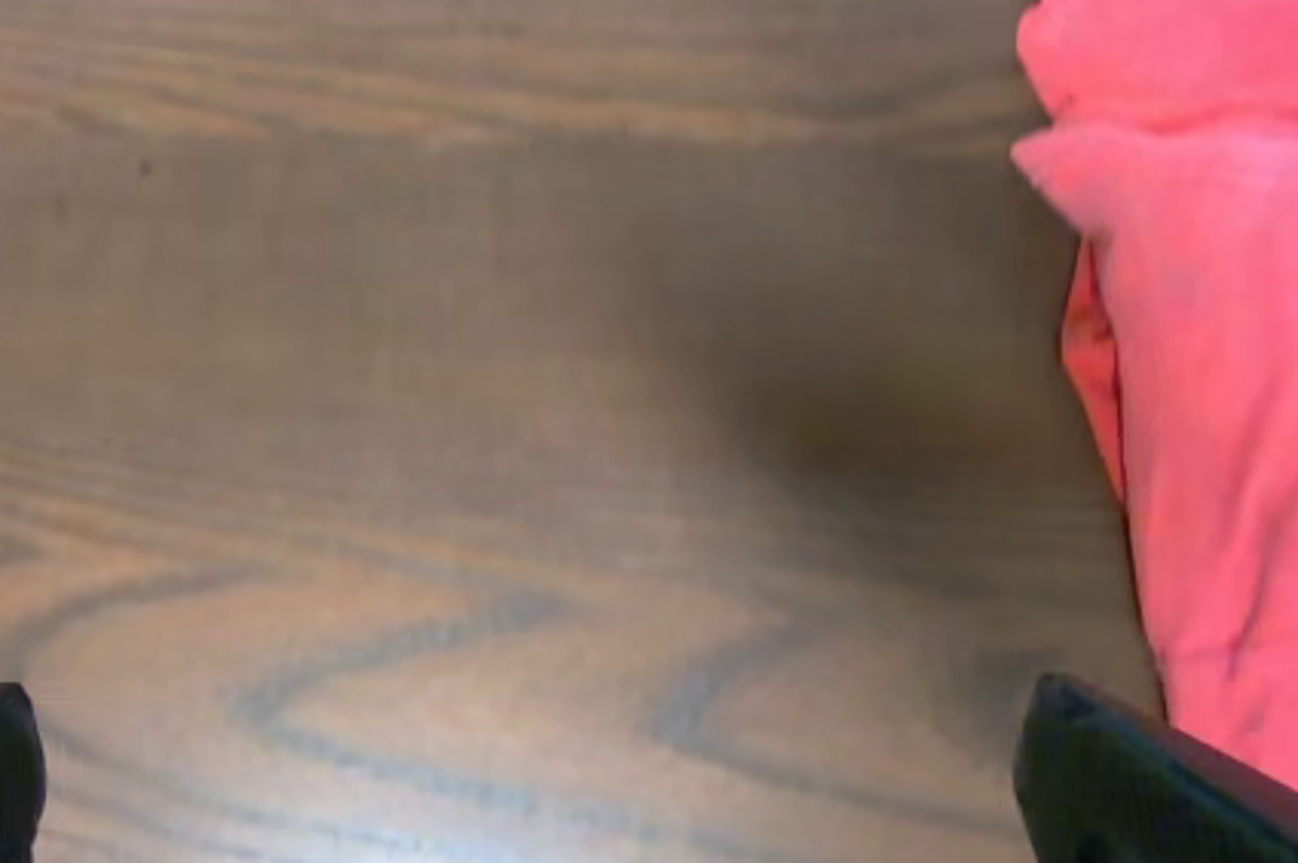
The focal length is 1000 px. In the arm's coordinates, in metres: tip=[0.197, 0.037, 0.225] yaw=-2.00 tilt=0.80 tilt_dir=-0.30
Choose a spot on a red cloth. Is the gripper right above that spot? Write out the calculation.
Red cloth: at (1268, 22)
Spot straight below the gripper: (622, 768)
Error right in the image ≈ 0.242 m
Error up in the image ≈ 0.253 m
Image right, in the arm's axes = (cos(yaw), sin(yaw)) = (cos(-2.00), sin(-2.00)) = (-0.416, -0.909)
Image up, in the arm's axes = (-sin(yaw), cos(yaw)) = (0.909, -0.416)
Move = error right × image right + error up × image up = 0.242 × (-0.416, -0.909) + 0.253 × (0.909, -0.416) = (0.129, -0.325) m
New position = tip + move = (0.197, 0.037) + (0.129, -0.325) = (0.326, -0.288) m
Distance to move = √(0.129² + (-0.325)²) = 0.350 m
Lined up (within 0.02 m)? 0.350 ≥ 0.02, so no
